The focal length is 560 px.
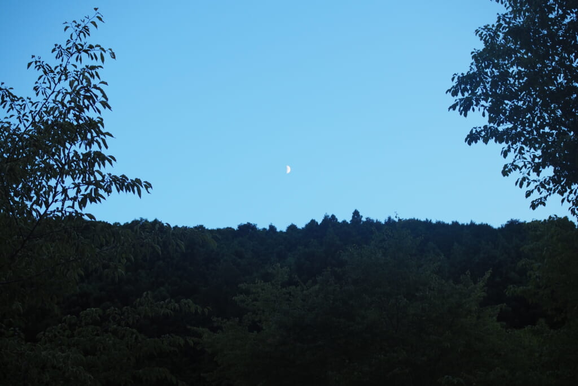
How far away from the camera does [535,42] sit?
11086mm

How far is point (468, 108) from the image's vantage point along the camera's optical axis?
11641mm

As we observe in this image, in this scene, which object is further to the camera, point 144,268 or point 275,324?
point 144,268

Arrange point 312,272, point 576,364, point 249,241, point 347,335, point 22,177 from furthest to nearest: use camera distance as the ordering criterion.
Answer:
point 249,241, point 312,272, point 347,335, point 576,364, point 22,177

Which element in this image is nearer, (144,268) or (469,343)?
(469,343)

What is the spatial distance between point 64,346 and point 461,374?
46.8 ft

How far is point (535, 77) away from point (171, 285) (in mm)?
43526

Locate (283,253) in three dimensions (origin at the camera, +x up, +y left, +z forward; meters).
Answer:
(-6.15, 0.60, 56.56)

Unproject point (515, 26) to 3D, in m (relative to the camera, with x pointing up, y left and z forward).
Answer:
(3.32, -4.52, 11.12)

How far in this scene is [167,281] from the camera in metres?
50.3

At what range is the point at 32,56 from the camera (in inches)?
334

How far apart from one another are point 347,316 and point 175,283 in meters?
31.6

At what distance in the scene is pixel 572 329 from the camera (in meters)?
17.4

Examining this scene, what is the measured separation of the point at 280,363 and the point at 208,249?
109 feet

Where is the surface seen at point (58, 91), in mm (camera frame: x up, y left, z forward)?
(1482, 3375, 8156)

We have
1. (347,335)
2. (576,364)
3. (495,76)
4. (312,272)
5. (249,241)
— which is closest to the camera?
(495,76)

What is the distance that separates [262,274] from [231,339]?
18.8 meters

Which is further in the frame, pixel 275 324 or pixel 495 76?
pixel 275 324

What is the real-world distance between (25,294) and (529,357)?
761 inches

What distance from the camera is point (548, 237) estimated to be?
66.1 feet

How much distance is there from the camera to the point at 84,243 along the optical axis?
22.8 ft

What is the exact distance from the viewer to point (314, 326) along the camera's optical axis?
22.2 m

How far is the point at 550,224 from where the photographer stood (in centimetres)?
1981
